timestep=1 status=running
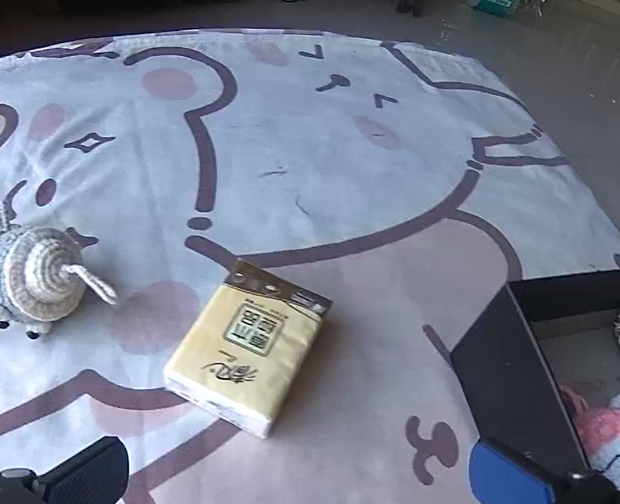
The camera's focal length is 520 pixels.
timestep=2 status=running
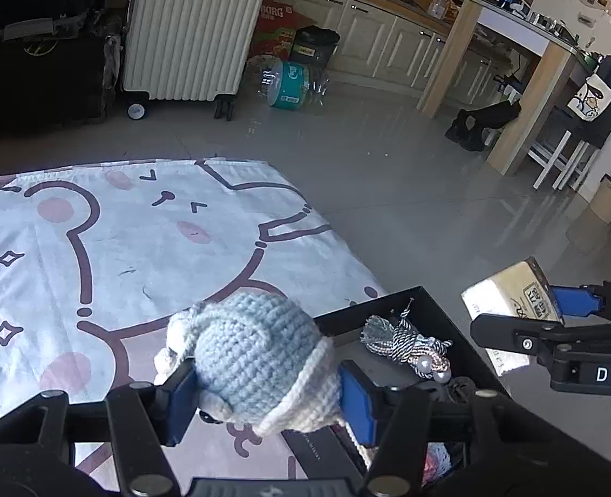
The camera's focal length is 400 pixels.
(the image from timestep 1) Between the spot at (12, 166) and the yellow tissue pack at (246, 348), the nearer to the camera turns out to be the yellow tissue pack at (246, 348).
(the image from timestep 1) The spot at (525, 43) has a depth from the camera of 1.128 metres.
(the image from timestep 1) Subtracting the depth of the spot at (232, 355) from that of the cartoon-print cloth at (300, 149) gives 0.149 metres.
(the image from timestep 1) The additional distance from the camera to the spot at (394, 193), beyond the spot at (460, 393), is 0.097 metres.
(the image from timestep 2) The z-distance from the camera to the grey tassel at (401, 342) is 0.389 metres.
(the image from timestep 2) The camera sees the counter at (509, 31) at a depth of 1.584 metres.
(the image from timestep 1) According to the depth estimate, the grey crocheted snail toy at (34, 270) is 0.217 metres from the camera.
